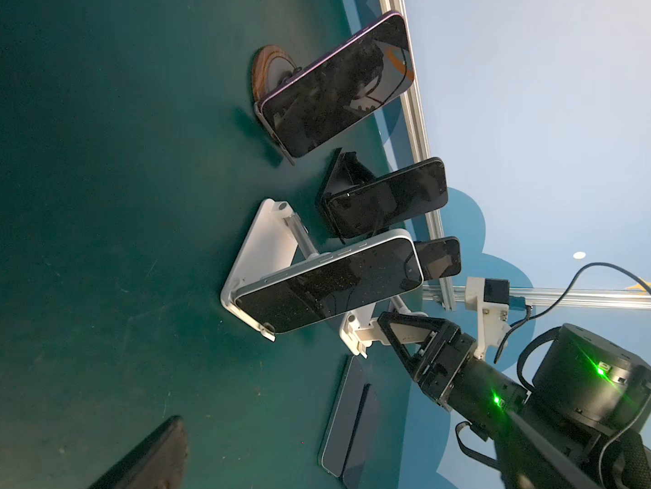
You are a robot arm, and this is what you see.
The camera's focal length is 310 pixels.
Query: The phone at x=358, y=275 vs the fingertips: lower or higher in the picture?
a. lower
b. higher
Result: b. higher
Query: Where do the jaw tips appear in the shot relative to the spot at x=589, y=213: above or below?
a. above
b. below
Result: b. below
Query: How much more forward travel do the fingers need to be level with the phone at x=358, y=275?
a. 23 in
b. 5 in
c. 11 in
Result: b. 5 in
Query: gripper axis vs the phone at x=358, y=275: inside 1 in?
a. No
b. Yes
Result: a. No
